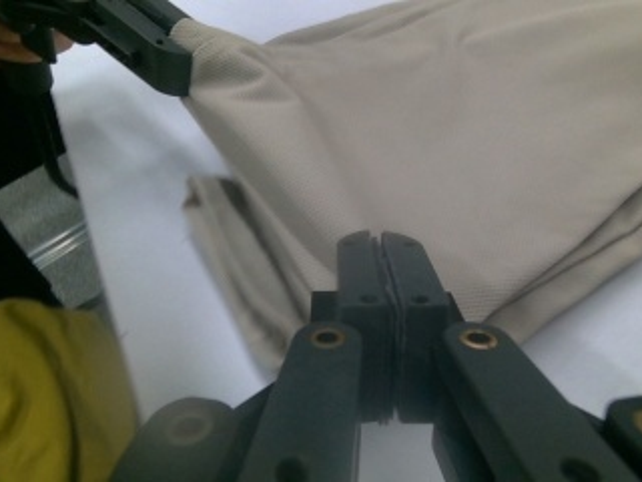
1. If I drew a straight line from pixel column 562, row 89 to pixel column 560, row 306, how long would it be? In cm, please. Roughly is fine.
10 centimetres
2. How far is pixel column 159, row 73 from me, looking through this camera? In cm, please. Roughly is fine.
17 centimetres
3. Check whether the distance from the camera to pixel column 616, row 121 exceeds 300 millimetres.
No
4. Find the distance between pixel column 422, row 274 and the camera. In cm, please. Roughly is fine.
8 centimetres
